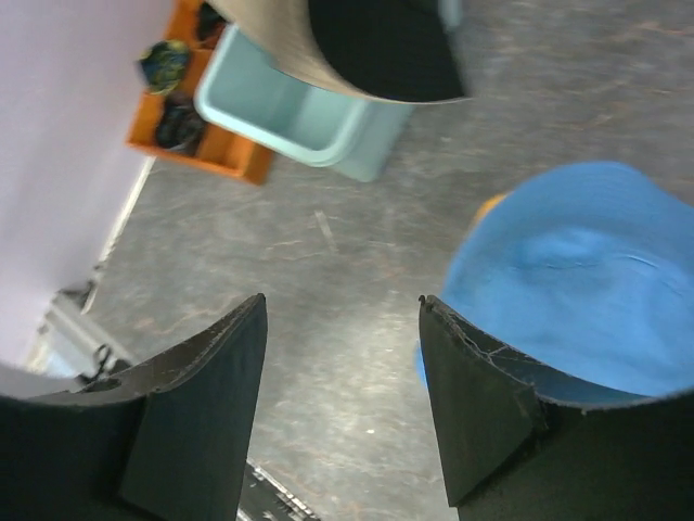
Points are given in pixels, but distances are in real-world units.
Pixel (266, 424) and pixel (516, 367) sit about 20.6in from each other.
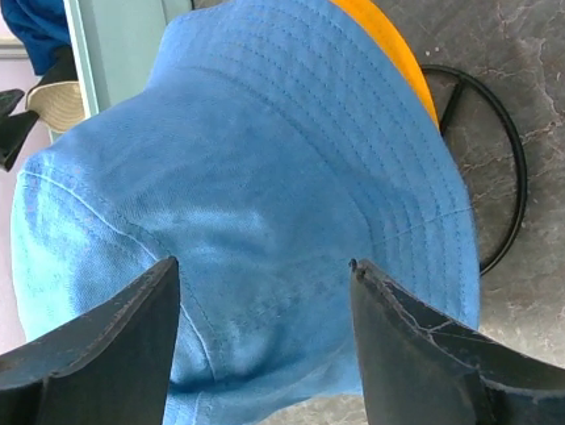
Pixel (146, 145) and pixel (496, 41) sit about 8.0in from each other.
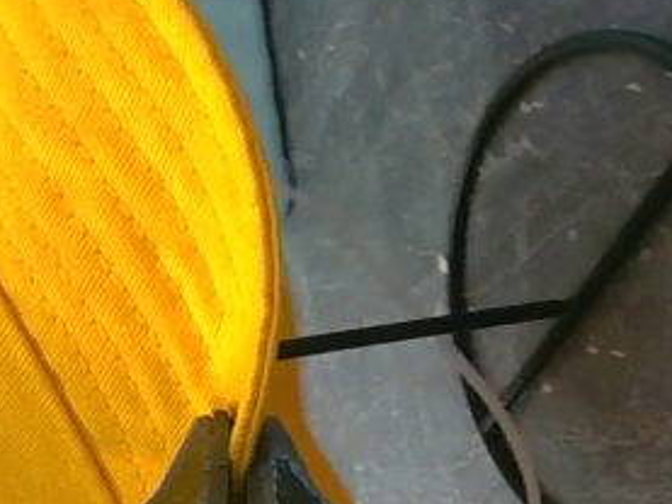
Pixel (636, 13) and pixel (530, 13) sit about 1.8in from each other.
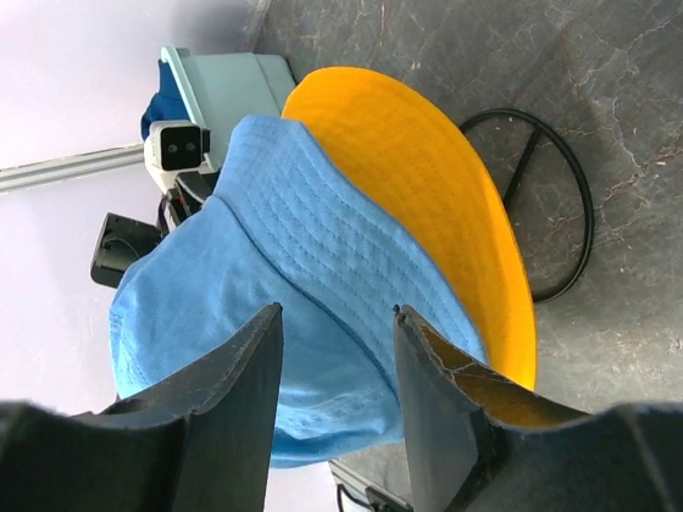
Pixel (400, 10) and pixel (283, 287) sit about 11.3in from each other.
